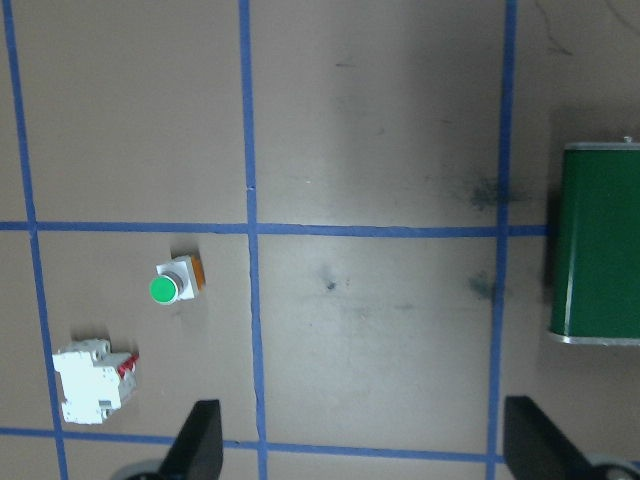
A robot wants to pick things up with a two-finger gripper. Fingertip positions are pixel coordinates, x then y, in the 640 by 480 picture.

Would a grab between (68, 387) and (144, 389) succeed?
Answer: Yes

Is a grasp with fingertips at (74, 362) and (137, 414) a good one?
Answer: No

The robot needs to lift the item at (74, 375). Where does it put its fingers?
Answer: [[111, 419], [124, 345]]

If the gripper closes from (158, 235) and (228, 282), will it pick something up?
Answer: No

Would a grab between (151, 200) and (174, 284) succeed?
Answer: No

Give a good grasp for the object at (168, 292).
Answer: [[147, 285], [209, 273]]

